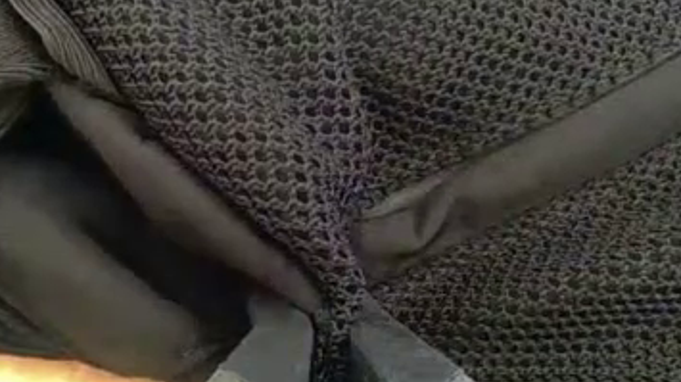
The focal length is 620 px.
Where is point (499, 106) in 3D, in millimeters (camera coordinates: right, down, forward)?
(31, -16, 128)

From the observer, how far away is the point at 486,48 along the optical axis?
0.416ft

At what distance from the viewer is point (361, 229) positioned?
11.7 cm

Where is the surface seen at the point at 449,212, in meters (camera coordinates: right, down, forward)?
(0.021, 0.004, 0.124)

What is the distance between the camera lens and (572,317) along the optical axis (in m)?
0.13

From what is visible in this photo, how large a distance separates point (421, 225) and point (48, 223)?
7.0cm

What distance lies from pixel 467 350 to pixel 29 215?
86 mm

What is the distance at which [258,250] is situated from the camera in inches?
3.89

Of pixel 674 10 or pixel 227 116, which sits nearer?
pixel 227 116

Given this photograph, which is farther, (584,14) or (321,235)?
(584,14)

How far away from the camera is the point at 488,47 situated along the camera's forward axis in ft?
0.42

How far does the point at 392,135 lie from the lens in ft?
0.40

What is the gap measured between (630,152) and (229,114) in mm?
86

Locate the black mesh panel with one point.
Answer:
(334, 296)

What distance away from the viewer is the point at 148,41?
101 millimetres

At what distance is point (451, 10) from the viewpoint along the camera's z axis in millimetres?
127

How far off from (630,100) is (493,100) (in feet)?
0.10
